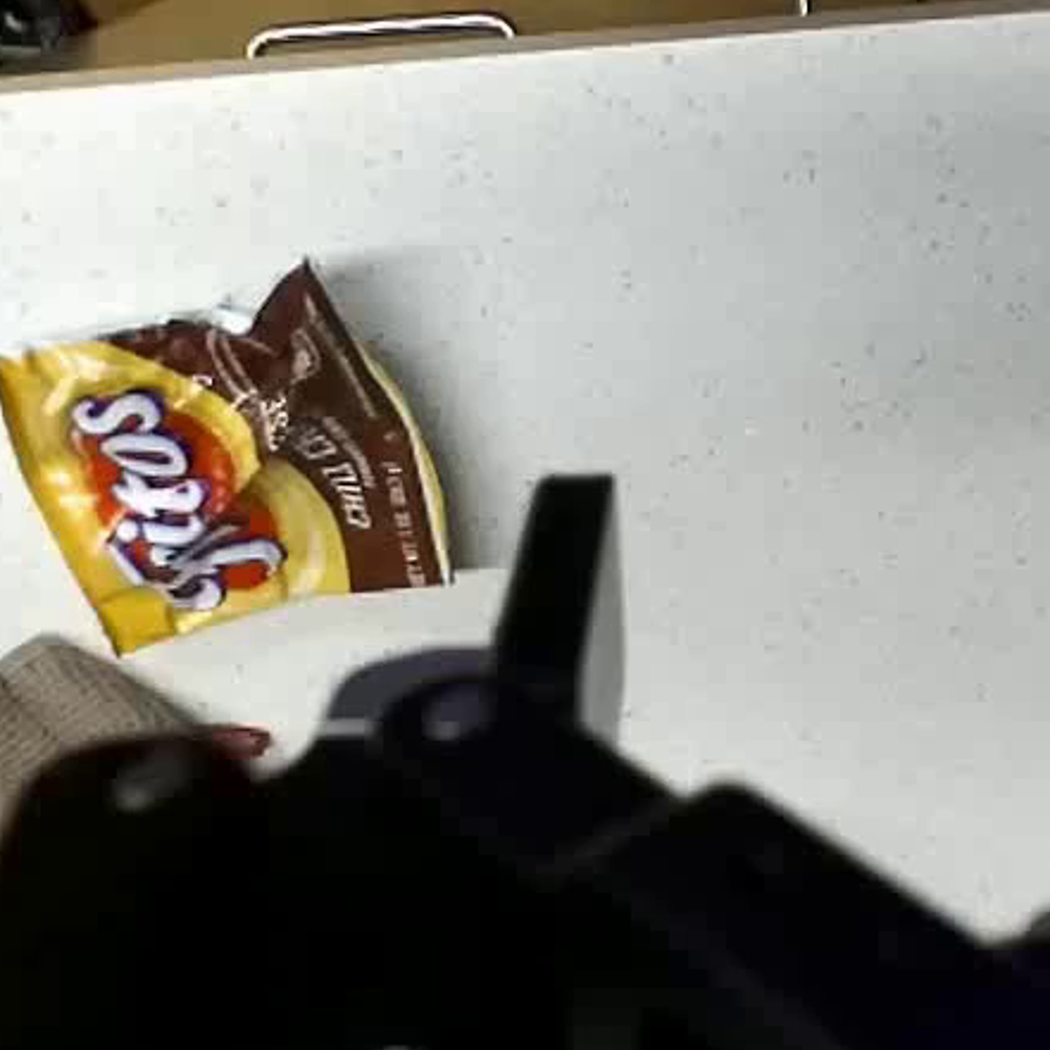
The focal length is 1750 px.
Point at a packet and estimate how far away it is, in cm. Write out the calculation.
Position in the image: (222, 451)
Endpoints: (47, 521), (407, 412)
Apparent span = √((407 - 47)² + (521 - 412)²) = 376 px
Physical span ≈ 11.8 cm
Depth = focal length · physical span / apparent span = 1750 · 11.8 / 376 = 54.9 cm
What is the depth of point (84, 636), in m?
0.607
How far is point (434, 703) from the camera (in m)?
0.117
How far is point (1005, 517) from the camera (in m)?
0.594
